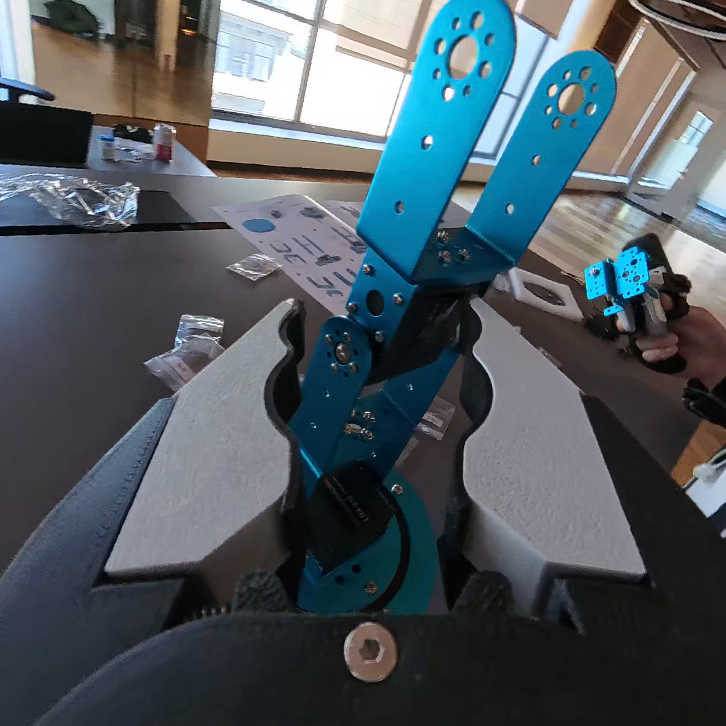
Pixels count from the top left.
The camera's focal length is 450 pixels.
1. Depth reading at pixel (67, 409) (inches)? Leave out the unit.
13.1
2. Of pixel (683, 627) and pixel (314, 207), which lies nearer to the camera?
pixel (683, 627)
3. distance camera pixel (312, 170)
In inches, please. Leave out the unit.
165.5
